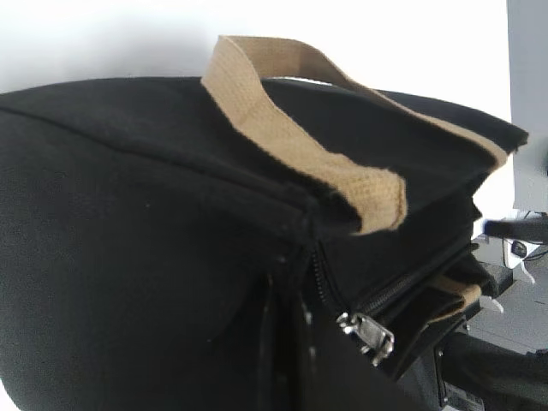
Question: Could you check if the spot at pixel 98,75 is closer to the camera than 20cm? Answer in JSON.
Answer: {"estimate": false}

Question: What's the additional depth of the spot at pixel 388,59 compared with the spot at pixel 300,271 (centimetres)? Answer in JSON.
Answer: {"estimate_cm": 32.3}

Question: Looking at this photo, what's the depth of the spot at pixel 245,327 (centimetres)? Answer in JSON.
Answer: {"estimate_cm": 8.7}

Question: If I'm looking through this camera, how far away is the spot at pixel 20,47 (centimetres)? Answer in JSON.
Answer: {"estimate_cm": 25.6}

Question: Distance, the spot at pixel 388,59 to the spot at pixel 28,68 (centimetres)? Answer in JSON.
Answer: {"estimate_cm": 32.3}

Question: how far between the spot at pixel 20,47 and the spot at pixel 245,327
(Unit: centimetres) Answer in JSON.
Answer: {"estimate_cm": 25.3}

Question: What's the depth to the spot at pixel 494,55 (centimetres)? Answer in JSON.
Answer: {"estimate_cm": 54.2}

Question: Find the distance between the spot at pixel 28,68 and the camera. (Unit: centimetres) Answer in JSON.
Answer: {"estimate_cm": 25.9}

